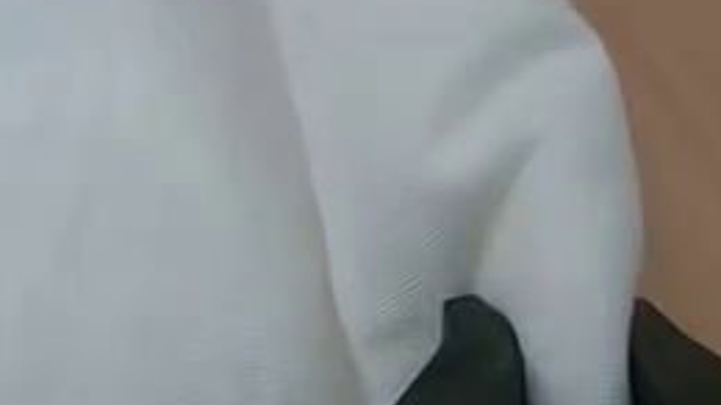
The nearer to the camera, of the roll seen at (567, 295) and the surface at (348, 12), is the roll seen at (567, 295).
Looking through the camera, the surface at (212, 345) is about 11.7 centimeters away.
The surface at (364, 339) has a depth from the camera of 11.1 centimeters.
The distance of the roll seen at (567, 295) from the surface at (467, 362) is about 1.6 centimeters.
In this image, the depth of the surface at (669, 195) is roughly 12.1 centimeters.
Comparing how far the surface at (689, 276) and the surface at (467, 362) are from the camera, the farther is the surface at (689, 276).
